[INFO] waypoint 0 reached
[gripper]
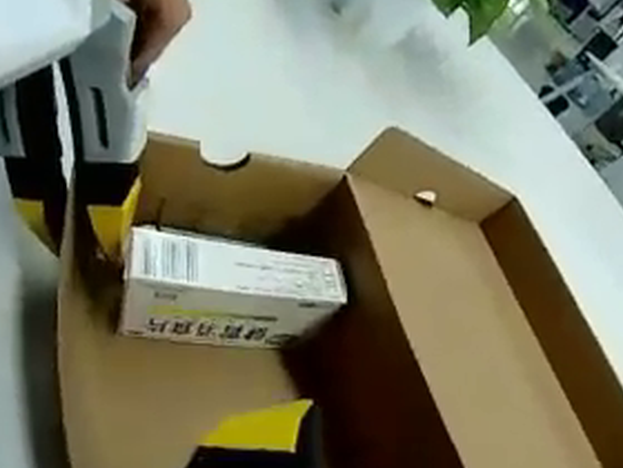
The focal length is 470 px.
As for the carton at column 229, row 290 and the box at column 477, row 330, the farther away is the box.
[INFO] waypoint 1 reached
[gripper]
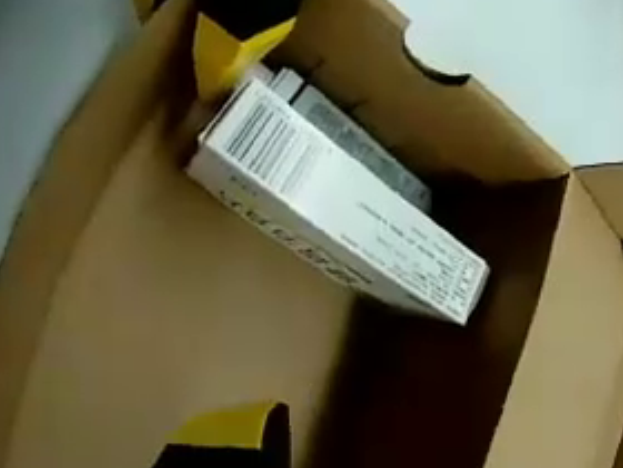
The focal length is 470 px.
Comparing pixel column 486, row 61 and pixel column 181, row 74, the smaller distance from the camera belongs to pixel column 181, row 74.
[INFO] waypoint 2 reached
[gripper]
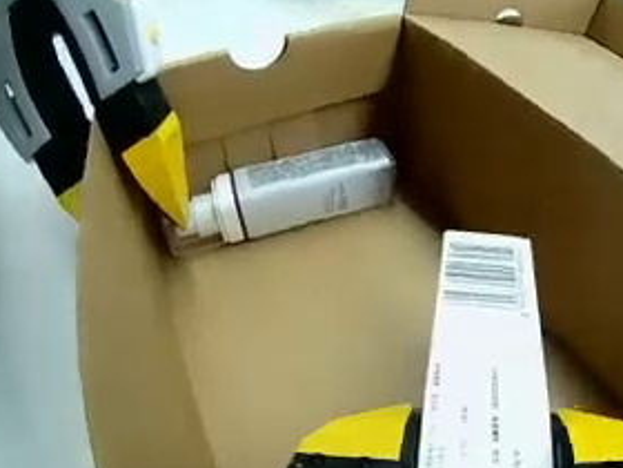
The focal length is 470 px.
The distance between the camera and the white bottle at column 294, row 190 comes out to 226 millimetres.
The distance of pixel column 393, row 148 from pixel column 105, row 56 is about 163 millimetres.
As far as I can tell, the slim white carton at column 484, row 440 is 86 millimetres from the camera.
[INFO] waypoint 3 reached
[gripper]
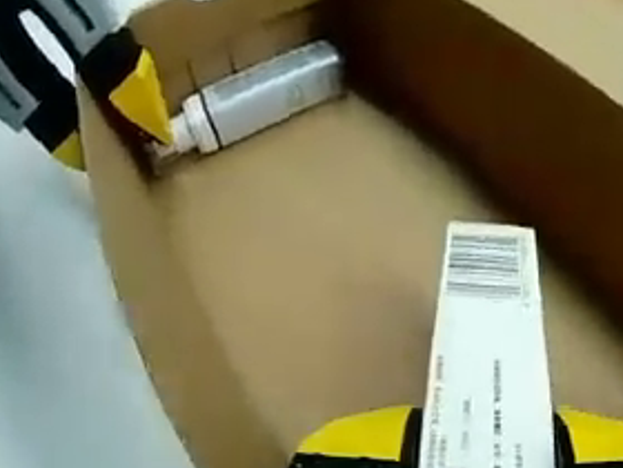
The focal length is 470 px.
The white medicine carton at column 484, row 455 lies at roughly 83 millimetres from the camera.
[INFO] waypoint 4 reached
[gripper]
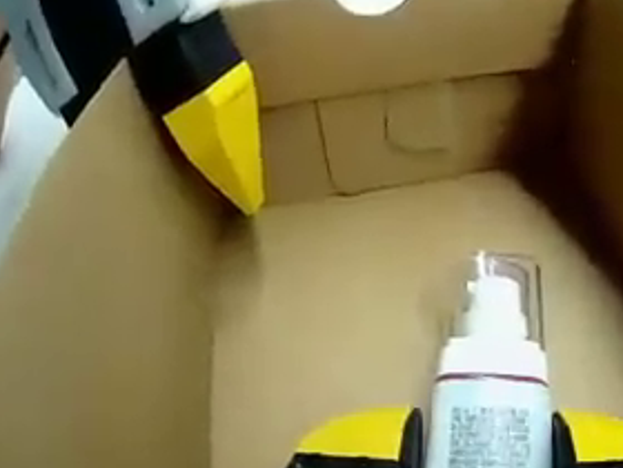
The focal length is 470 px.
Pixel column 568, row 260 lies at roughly 149 millimetres from the camera.
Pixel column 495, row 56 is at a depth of 150 millimetres.
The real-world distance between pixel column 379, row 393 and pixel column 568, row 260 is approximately 83 millimetres.
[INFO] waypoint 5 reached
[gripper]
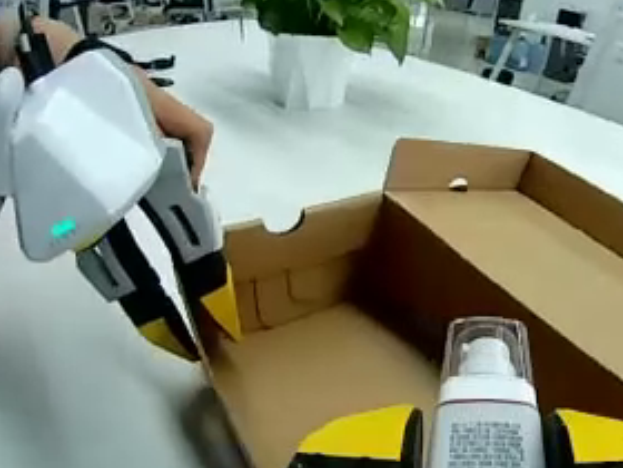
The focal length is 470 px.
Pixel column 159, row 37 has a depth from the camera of 1440 millimetres.
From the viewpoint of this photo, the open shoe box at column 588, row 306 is 230 millimetres away.
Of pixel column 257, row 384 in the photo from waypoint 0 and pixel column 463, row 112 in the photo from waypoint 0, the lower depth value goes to pixel column 257, row 384 in the photo from waypoint 0.
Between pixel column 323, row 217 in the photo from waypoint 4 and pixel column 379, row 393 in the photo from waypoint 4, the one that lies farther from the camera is pixel column 323, row 217 in the photo from waypoint 4.
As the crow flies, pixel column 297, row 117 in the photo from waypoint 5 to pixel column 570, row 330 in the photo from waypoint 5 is 606 millimetres.
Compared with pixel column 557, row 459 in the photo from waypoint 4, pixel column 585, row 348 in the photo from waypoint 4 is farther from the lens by 41 millimetres.
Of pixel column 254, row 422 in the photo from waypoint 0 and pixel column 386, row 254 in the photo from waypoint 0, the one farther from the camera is pixel column 386, row 254 in the photo from waypoint 0.
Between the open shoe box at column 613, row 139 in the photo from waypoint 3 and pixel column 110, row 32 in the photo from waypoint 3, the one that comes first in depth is the open shoe box at column 613, row 139 in the photo from waypoint 3.
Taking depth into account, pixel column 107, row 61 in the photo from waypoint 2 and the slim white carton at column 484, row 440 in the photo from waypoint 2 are 176 millimetres apart.
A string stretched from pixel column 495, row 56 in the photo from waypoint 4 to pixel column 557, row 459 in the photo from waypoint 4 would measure 133 millimetres.
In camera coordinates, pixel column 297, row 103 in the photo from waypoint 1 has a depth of 189 millimetres.
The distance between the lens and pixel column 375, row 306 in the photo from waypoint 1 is 224 millimetres.
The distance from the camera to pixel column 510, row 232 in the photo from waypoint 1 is 180 millimetres.
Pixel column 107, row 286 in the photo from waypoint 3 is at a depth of 229 millimetres.
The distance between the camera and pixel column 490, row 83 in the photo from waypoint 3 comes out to 180 millimetres.
